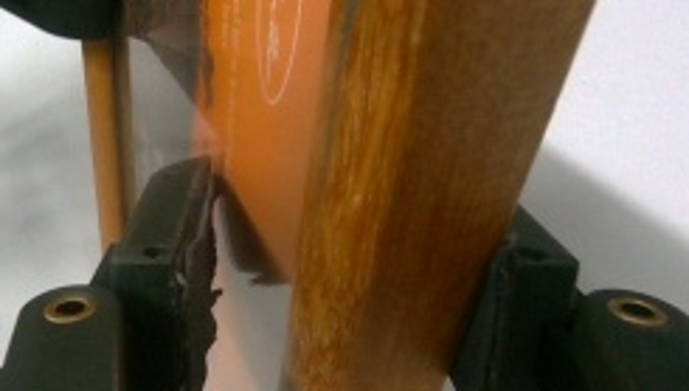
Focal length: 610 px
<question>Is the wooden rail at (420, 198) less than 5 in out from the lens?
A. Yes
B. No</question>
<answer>A</answer>
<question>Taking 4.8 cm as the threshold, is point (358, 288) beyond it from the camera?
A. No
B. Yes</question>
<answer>B</answer>
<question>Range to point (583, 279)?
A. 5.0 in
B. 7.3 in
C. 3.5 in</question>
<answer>B</answer>
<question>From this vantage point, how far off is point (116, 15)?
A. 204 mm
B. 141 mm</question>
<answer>B</answer>
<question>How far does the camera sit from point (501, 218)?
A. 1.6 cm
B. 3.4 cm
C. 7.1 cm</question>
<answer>C</answer>
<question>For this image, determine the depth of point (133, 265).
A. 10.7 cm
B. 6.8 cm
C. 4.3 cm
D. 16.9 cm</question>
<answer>B</answer>
